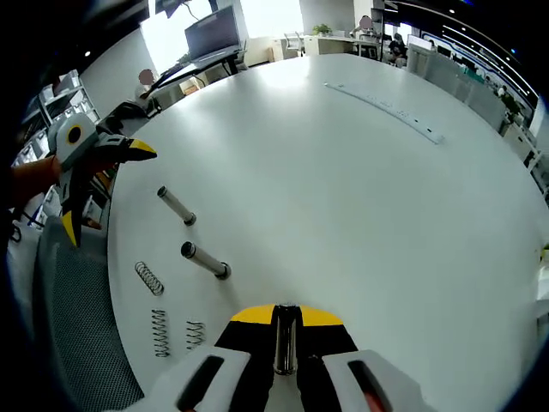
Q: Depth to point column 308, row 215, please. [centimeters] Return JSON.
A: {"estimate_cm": 17.7}
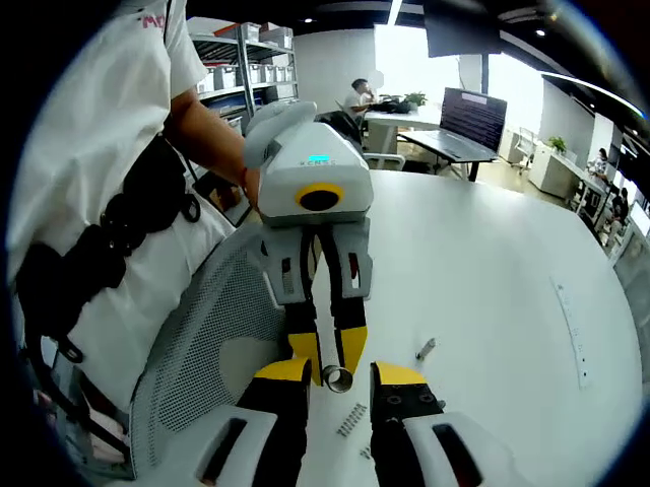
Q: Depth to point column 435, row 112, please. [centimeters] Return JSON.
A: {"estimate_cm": 228.0}
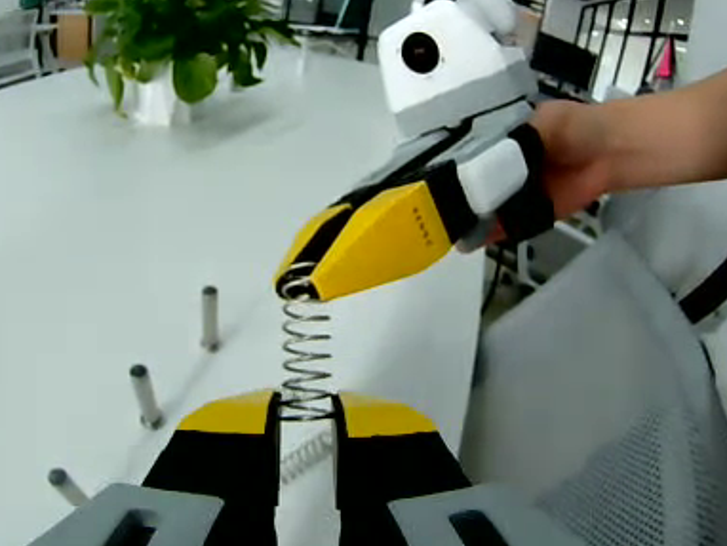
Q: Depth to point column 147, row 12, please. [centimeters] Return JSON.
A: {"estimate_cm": 45.1}
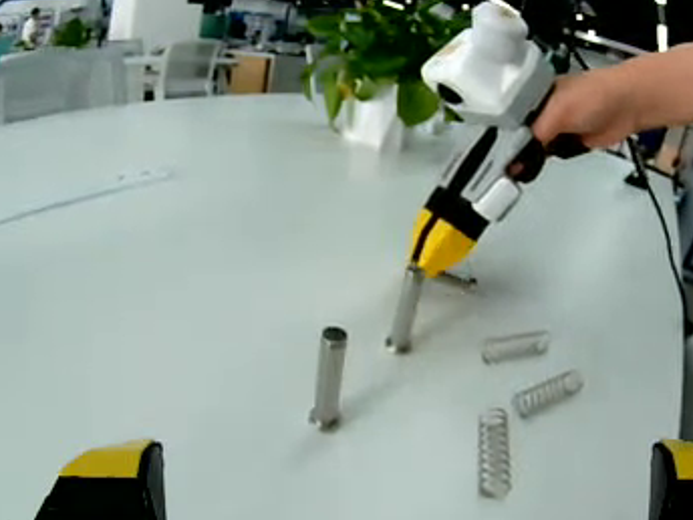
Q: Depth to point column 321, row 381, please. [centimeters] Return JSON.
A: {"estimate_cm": 19.2}
